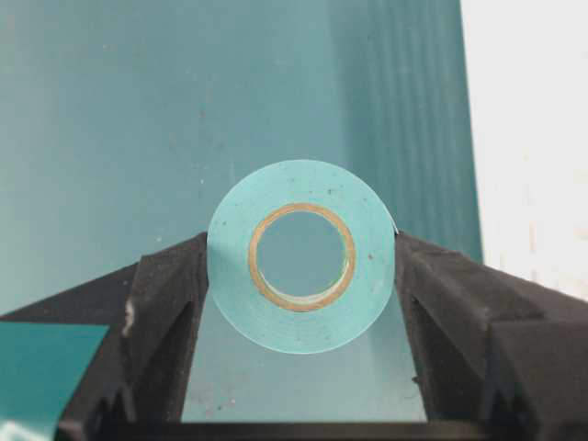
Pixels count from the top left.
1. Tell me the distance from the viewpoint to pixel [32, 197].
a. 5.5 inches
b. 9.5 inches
b.
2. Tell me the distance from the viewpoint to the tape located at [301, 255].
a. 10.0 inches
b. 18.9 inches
a.
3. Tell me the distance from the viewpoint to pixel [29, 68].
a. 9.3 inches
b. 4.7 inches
a.
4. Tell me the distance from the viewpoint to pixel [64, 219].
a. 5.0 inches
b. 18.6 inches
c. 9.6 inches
c.
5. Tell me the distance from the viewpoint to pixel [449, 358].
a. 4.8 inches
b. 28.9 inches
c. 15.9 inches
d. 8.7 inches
a.
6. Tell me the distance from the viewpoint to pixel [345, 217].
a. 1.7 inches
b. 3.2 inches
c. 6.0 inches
c.
